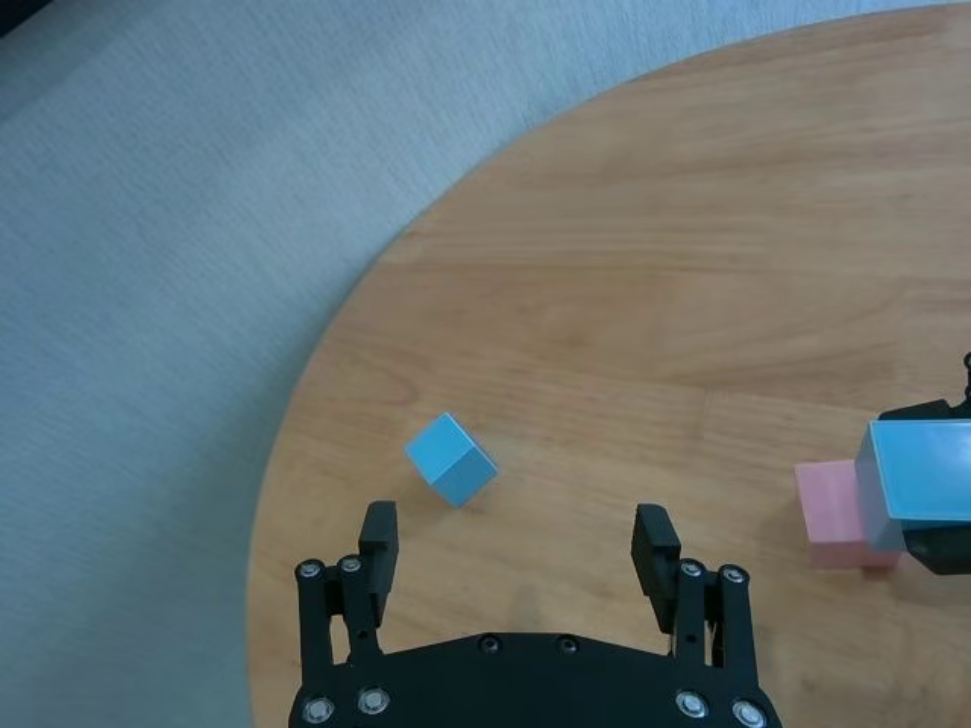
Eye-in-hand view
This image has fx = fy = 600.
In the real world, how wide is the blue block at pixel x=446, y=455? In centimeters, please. 4.1cm.
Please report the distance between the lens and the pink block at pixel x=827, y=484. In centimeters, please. 21.5cm.
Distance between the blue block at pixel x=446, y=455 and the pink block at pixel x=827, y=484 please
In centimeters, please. 16.4cm.
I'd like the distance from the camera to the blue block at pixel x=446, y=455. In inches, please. 11.6in.
